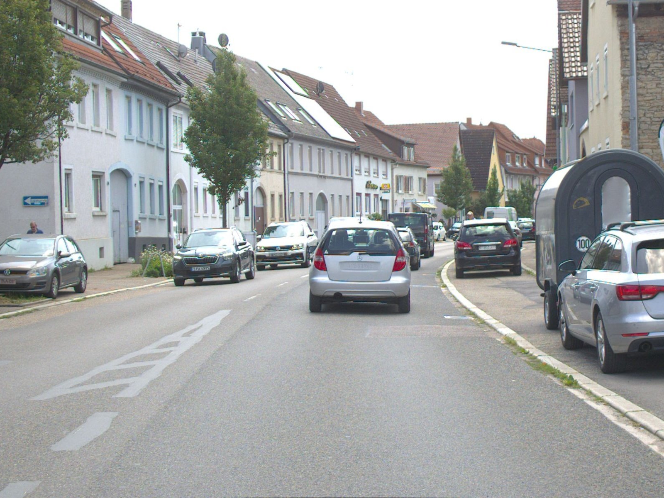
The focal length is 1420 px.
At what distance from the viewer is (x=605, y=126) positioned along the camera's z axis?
145ft

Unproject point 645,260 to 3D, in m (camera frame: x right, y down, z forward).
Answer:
(2.97, 0.11, 13.46)

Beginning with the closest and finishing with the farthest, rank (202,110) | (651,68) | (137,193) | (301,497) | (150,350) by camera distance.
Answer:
(301,497) < (150,350) < (651,68) < (137,193) < (202,110)

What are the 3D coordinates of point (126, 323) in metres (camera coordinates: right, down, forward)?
(-3.20, 1.14, 22.11)

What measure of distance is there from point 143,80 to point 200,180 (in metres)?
10.8

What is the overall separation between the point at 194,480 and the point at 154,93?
46.7m

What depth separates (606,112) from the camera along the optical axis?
43947 millimetres

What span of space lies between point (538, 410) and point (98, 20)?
39223 millimetres

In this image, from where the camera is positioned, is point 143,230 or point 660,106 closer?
point 660,106

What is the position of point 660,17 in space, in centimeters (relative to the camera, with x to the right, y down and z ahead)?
(856, -599, 3700)

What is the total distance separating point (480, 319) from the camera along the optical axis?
21737 mm

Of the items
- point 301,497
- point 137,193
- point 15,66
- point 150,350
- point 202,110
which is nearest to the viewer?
point 301,497

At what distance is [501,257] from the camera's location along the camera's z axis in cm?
3761

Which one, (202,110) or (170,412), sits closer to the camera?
(170,412)

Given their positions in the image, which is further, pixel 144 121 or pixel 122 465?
pixel 144 121

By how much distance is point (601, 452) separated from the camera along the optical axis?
9231 mm

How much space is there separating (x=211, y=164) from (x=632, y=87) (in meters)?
30.9

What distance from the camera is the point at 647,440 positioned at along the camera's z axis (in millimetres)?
9942

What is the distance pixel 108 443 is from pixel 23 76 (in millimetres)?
20665

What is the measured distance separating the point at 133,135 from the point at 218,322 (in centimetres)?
3050

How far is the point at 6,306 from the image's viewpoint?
2767 centimetres

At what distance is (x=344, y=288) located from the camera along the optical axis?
77.9 feet

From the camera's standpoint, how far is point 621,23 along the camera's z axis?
3789cm
